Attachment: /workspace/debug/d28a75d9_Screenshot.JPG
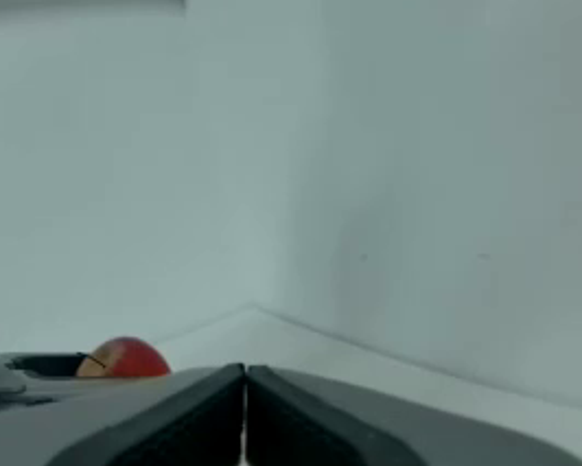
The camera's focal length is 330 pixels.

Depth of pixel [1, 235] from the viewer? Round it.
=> Depth: 51 centimetres.
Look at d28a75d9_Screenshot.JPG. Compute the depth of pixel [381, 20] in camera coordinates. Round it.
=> Around 34 centimetres.
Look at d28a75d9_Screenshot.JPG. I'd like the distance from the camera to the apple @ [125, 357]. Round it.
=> Depth: 23 centimetres.
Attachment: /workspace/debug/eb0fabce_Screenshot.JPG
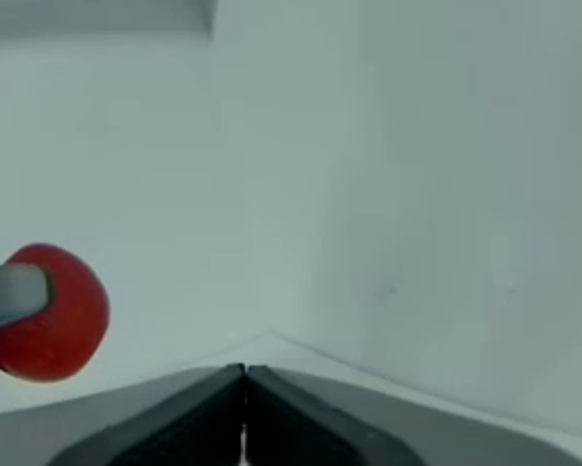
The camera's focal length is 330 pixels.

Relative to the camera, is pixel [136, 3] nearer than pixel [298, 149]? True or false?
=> false
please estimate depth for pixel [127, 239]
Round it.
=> I'd estimate 66 centimetres.
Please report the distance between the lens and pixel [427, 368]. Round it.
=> About 45 centimetres.
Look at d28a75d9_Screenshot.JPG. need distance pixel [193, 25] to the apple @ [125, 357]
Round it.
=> About 78 centimetres, straight-line.
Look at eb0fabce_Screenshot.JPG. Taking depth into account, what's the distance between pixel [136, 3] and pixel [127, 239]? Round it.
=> approx 62 centimetres
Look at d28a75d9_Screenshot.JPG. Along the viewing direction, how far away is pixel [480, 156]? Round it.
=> 31 centimetres from the camera.
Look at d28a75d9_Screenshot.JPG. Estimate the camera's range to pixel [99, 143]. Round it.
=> It's 62 centimetres away.
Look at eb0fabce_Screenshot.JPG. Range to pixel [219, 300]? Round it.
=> Roughly 76 centimetres.
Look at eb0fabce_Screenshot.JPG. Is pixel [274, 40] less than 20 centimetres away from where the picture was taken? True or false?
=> false
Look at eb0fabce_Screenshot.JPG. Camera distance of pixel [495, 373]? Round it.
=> Looks like 37 centimetres.
